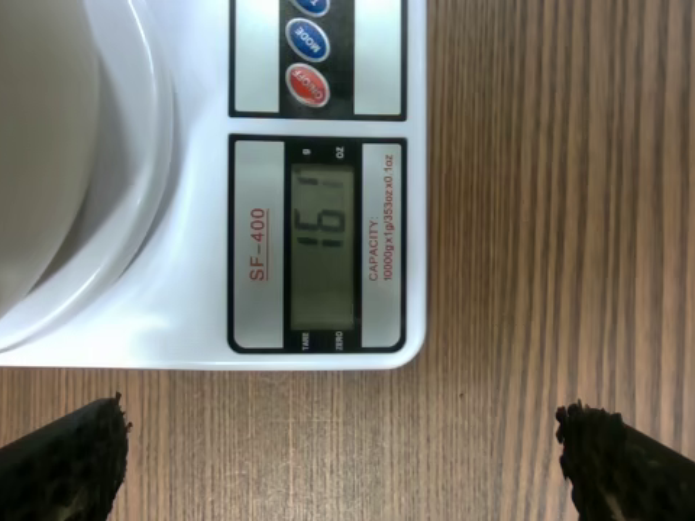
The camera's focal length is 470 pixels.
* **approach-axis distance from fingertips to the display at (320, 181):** 2.9 inches.
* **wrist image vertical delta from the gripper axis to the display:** 1.2 inches up.
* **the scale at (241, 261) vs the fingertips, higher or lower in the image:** Higher.
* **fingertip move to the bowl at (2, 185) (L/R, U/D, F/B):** 2.3 inches to the left; 1.9 inches up; 0.2 inches forward.
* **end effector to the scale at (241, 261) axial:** 2.4 inches.
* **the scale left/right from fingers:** 1.4 inches to the left.
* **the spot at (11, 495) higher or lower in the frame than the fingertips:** Lower.
